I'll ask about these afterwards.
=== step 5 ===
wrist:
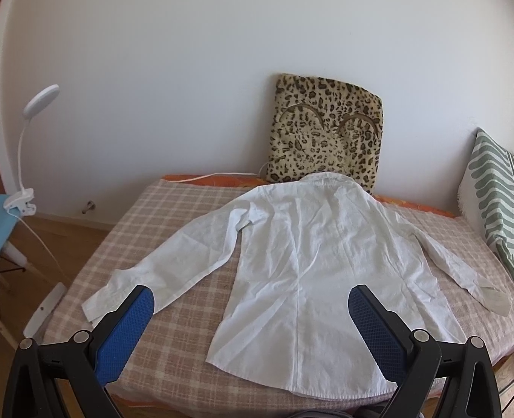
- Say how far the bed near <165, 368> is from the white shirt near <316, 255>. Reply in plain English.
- ~32.6 centimeters
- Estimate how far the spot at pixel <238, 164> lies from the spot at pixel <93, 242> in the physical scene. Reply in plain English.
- That's roughly 79.1 centimeters.
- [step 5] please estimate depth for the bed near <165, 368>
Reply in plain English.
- Looks like 22.5 centimeters.
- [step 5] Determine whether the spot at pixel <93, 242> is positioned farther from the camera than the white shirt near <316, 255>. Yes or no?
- Yes.
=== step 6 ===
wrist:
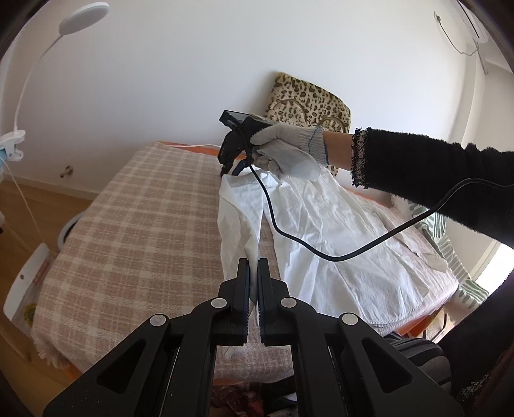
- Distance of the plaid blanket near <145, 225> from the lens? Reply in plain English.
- Close to 24.8 centimeters.
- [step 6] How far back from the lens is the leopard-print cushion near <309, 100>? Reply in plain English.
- The leopard-print cushion near <309, 100> sits about 61.6 centimeters away.
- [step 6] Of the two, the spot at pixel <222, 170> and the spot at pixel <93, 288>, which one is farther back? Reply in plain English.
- It's the spot at pixel <222, 170>.
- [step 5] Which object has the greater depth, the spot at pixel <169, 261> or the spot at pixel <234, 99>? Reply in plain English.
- The farther one is the spot at pixel <234, 99>.
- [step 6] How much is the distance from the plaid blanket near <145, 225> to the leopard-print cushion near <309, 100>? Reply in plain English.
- It comes to 66.8 centimeters.
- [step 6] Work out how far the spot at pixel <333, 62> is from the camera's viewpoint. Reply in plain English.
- The camera is 55.4 centimeters from the spot at pixel <333, 62>.
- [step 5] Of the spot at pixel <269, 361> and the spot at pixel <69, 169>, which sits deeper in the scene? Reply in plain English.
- The spot at pixel <69, 169> sits farther back.
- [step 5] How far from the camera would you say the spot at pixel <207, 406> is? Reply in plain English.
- About 19.4 centimeters.
